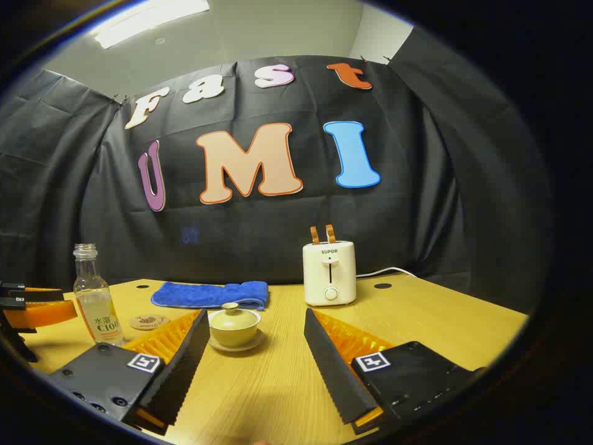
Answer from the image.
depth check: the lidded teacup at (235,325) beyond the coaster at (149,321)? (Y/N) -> N
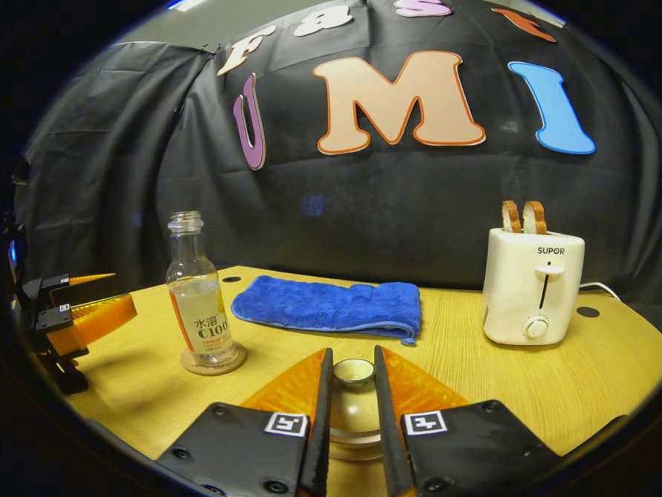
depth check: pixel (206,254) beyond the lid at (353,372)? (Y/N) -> Y
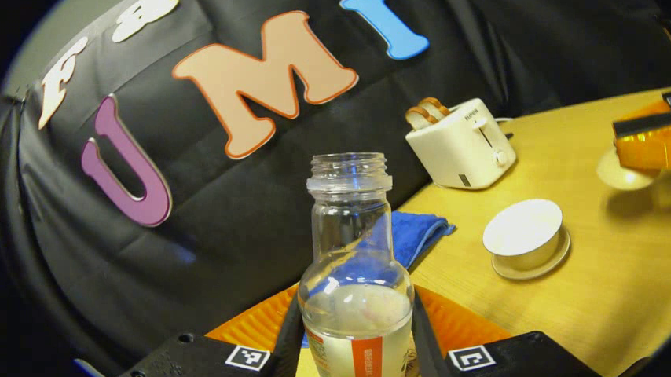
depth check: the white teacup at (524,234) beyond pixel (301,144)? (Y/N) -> N
